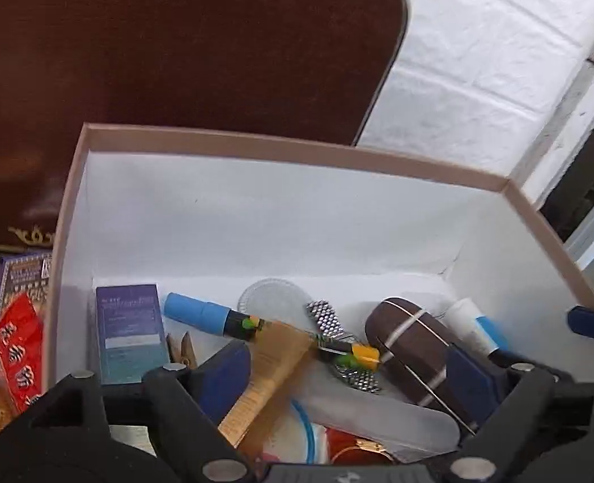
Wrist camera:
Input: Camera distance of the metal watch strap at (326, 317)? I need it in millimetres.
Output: about 290 mm
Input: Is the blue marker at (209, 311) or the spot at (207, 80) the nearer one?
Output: the spot at (207, 80)
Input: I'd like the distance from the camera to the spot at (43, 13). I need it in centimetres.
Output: about 16.3 cm
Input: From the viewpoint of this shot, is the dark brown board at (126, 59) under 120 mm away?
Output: no
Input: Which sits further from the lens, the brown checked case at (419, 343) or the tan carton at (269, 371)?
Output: the brown checked case
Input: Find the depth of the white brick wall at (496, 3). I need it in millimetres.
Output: about 250 mm
